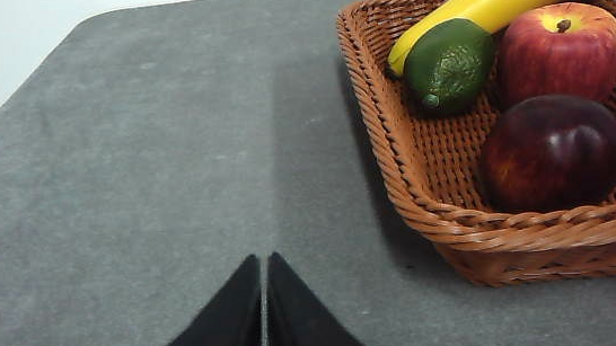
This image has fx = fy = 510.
Prompt: narrower than 7 centimetres, the green fruit?
Response: Yes.

